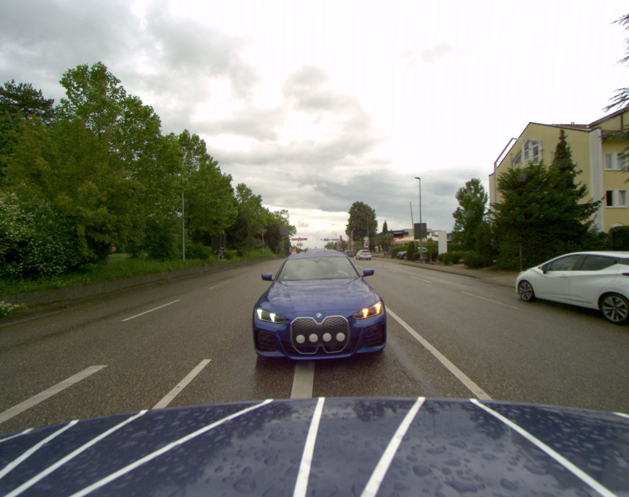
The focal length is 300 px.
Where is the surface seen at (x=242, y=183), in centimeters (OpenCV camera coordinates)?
(-1056, -956, 4407)

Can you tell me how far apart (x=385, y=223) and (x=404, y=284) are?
43536 mm

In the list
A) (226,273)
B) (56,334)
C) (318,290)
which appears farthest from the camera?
(226,273)

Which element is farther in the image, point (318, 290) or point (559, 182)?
point (559, 182)

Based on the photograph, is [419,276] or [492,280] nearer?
[492,280]

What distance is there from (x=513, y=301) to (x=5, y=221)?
1515cm

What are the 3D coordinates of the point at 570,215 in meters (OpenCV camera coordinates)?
(13.13, -1.66, 14.78)

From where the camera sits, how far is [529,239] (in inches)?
590

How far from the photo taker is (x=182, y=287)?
48.8 feet

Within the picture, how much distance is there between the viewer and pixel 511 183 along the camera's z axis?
1606 centimetres

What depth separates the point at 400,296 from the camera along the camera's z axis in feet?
32.8

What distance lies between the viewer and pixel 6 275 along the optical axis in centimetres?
937

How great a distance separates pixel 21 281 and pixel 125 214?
13.1 ft

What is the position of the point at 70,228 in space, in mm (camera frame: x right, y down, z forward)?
(-8661, -715, 10815)

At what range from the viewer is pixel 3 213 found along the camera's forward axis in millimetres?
9286

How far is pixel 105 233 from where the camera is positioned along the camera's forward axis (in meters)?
11.7

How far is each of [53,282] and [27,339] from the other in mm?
5162

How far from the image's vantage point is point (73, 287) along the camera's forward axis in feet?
35.7

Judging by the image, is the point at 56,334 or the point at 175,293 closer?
the point at 56,334

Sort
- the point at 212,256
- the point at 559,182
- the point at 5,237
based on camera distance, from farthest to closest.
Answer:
the point at 212,256 > the point at 559,182 > the point at 5,237

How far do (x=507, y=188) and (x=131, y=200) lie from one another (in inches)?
734

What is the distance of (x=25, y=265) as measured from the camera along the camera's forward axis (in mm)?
9560

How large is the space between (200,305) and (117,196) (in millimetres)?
7199
